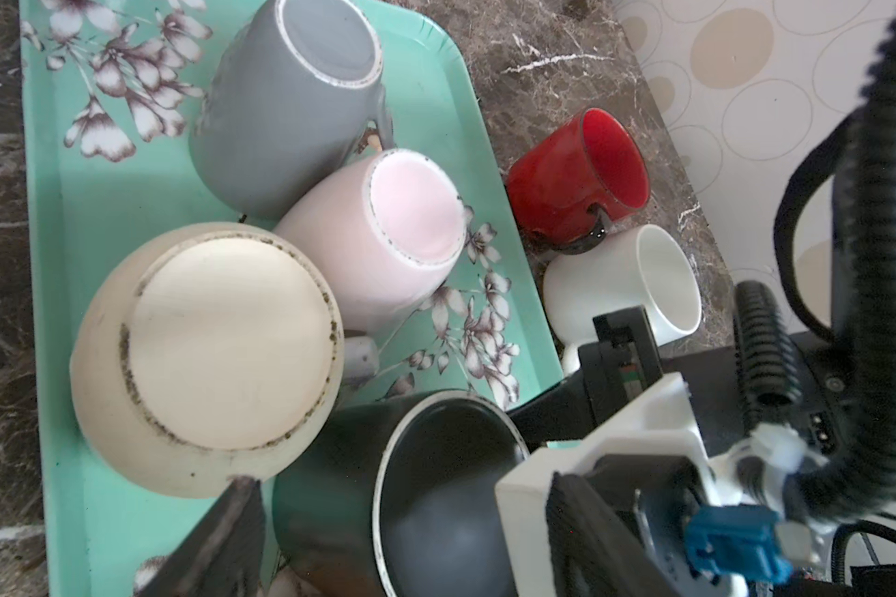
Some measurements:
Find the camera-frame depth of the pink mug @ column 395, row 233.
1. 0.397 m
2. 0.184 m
2
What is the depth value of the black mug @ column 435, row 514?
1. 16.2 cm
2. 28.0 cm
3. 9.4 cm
1
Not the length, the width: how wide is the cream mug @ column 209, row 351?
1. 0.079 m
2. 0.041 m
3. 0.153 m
1
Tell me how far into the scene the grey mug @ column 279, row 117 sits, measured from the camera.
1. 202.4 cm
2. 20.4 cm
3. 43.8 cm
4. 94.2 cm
2
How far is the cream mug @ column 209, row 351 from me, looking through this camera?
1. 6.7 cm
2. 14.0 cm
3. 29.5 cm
2
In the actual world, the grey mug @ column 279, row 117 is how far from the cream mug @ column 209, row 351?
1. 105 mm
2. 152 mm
1
